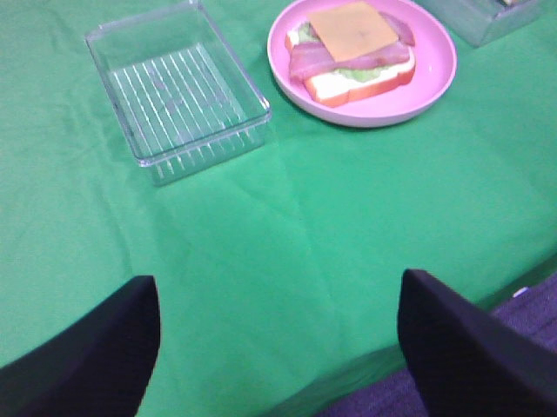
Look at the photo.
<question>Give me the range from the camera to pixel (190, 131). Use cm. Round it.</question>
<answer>45 cm</answer>
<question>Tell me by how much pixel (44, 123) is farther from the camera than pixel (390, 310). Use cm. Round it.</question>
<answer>10 cm</answer>
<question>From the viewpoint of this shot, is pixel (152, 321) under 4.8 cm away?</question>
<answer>no</answer>
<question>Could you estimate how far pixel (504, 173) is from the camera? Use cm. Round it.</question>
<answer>43 cm</answer>
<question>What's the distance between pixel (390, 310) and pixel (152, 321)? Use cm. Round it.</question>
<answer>28 cm</answer>
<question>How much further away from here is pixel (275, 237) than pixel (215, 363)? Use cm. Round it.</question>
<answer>6 cm</answer>
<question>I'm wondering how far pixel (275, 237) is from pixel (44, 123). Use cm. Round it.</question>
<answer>28 cm</answer>
